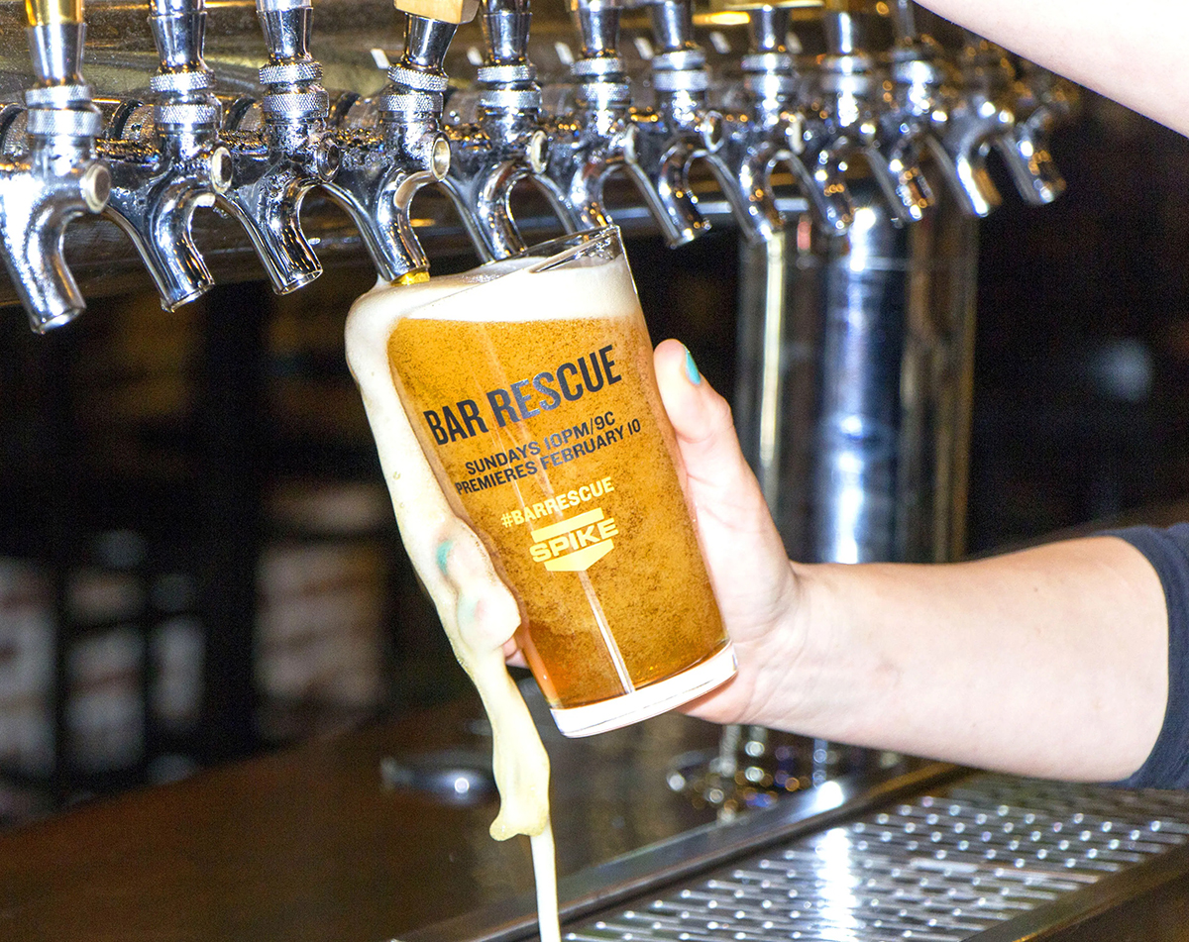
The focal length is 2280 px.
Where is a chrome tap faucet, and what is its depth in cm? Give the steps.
Position in the image: (397, 153)
Opposite edges: (380, 276), (426, 19)
Span in pixels = sqrt((426 - 380)^2 + (276 - 19)^2) = 261 px
Real span: about 8.3 cm
Depth = focal length * real span / span in pixels = 2280 * 8.3 / 261 = 72.5 cm
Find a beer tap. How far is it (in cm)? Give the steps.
Position in the image: (998, 131)
Opposite edges: (976, 36), (1028, 202)
Span in pixels = sqrt((1028 - 976)^2 + (202 - 36)^2) = 174 px
Real span: about 7.8 cm
Depth = focal length * real span / span in pixels = 2280 * 7.8 / 174 = 102.2 cm
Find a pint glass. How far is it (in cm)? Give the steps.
Position in the image: (566, 473)
Opposite edges: (491, 262), (655, 712)
Span in pixels = sqrt((655 - 491)^2 + (712 - 262)^2) = 479 px
Real span: about 14.6 cm
Depth = focal length * real span / span in pixels = 2280 * 14.6 / 479 = 69.5 cm
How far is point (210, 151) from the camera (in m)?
0.694
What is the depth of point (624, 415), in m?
0.700
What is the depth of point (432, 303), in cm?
67.8
